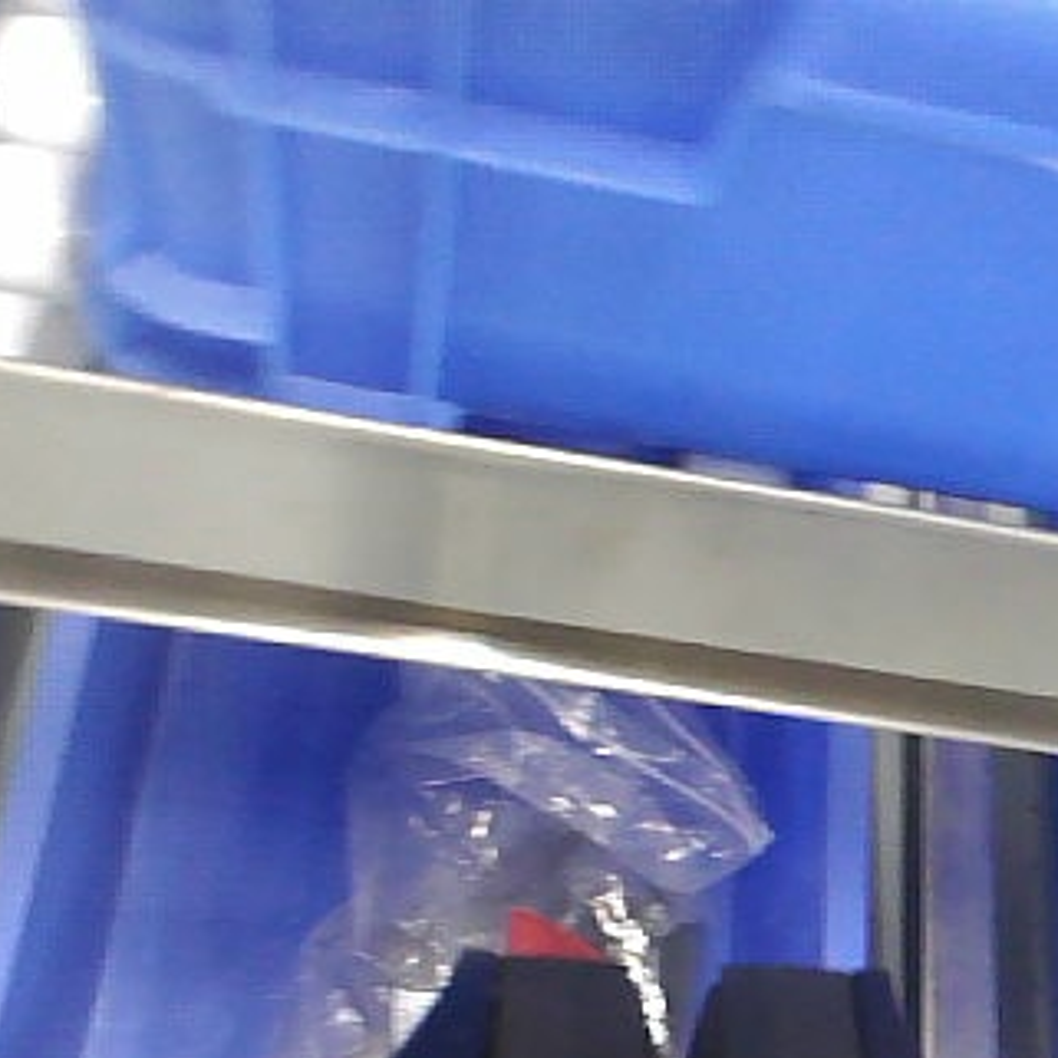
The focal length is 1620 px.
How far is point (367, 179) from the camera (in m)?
0.28
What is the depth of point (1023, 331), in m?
0.29
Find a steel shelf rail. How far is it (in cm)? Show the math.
Pixel: (232, 476)
Edges: (650, 682), (684, 474)
Apparent span = √((684 − 650)² + (682 − 474)²) = 211 px
Real span ≈ 4.1 cm
Depth = focal length × real span ÷ apparent span = 1620 × 4.1 ÷ 211 = 31.5 cm
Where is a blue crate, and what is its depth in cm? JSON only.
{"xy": [166, 865], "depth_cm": 78.7}
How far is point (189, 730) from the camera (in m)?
0.81
